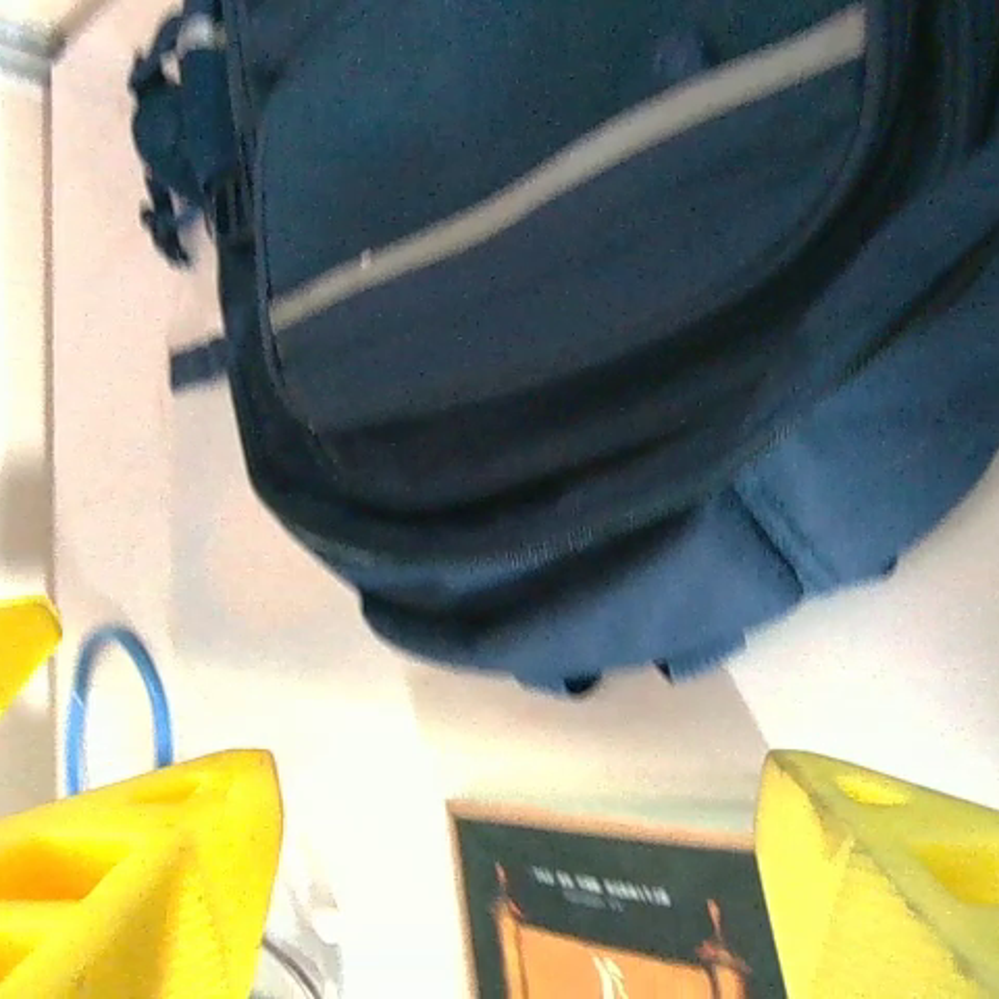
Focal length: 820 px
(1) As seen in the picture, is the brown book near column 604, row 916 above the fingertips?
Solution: no
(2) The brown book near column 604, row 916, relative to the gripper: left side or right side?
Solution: right
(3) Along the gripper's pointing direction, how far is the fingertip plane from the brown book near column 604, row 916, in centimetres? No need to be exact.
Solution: about 11 centimetres
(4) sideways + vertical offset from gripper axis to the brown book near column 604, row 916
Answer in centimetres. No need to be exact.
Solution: right: 3 centimetres, down: 18 centimetres
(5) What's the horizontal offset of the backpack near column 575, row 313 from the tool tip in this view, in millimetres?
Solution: right: 15 millimetres
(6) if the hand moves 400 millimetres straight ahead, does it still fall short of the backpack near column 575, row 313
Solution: no
